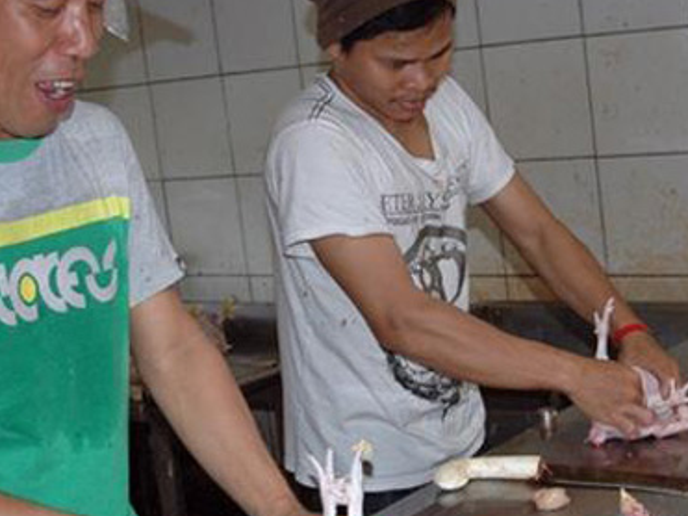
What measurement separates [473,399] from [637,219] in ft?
2.85

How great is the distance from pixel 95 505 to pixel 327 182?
0.71 metres

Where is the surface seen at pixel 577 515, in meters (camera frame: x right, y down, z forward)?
(0.33, 0.36, 1.79)

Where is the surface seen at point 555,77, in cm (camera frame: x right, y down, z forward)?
(51, -44, 311)

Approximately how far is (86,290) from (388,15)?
0.76 m

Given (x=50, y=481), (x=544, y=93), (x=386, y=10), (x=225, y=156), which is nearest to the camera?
(x=50, y=481)

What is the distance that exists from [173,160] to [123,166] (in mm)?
2111

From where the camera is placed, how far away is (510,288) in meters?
3.30

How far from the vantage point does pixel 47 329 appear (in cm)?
168

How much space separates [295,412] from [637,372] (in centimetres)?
65

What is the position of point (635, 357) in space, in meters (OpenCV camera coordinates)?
(0.53, 0.18, 2.30)

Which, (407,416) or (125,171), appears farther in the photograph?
(407,416)

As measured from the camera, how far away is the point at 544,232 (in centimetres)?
263

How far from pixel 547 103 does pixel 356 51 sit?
1018 millimetres

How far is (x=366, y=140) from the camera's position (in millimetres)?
2268

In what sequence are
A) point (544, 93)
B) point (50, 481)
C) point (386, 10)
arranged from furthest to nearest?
point (544, 93) → point (386, 10) → point (50, 481)

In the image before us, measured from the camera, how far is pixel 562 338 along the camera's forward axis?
3.19m

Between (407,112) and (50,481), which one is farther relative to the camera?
(407,112)

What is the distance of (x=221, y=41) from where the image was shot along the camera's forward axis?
12.1ft

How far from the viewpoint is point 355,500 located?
1.56m

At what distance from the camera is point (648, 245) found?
3048 millimetres

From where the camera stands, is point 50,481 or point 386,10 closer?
point 50,481

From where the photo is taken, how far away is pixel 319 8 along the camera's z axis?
2276 millimetres
